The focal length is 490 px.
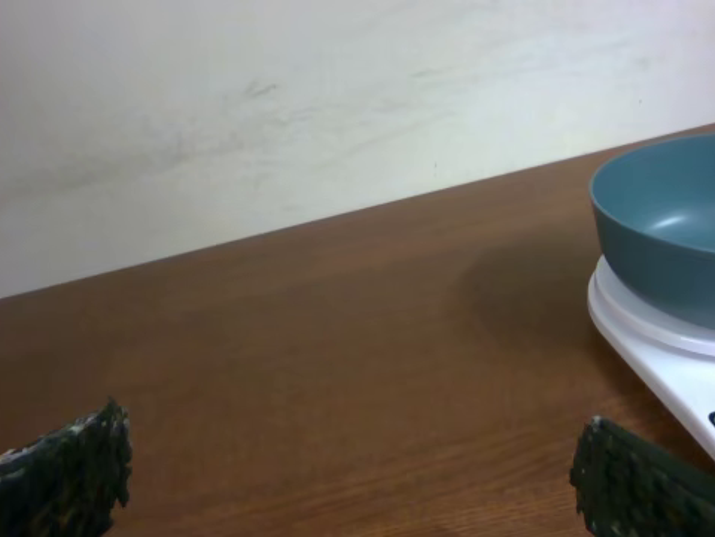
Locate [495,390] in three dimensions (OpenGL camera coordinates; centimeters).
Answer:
(9.1, -8.0, -31.9)

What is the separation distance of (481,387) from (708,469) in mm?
127

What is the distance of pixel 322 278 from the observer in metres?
0.498

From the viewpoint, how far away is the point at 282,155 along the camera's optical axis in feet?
1.930

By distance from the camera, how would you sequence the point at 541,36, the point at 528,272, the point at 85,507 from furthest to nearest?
the point at 541,36, the point at 528,272, the point at 85,507

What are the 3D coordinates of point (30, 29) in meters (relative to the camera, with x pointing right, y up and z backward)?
(-0.340, 0.249, -0.500)

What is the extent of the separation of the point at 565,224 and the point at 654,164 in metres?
0.140

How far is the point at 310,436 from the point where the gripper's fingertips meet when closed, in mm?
241

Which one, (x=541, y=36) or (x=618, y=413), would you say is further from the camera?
(x=541, y=36)

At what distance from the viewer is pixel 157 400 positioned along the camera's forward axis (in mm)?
387

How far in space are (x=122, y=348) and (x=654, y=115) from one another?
679 millimetres

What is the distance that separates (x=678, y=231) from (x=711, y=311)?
0.118 meters

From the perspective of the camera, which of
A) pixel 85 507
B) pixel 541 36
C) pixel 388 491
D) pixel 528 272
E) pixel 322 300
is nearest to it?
pixel 85 507

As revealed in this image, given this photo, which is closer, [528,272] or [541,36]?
[528,272]

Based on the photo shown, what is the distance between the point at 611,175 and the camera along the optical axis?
332 mm

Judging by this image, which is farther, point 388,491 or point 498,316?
point 498,316

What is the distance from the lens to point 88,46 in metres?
0.513

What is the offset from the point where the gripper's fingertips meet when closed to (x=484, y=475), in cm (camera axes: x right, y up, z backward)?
(7.2, -8.1, -17.3)

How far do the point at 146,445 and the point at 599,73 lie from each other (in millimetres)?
616

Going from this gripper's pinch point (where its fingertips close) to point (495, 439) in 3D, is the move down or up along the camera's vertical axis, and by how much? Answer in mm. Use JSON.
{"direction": "down", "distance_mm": 68}

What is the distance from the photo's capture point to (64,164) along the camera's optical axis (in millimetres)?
568

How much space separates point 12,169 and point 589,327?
2.076ft

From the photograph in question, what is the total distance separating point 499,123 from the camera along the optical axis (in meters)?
0.595

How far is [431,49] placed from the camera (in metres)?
0.546

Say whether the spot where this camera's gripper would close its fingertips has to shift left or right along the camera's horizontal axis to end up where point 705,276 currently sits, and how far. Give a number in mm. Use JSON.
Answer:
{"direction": "right", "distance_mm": 175}

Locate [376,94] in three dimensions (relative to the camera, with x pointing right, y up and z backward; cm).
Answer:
(2.2, 20.3, -56.5)

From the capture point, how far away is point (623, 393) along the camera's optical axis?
0.965 ft
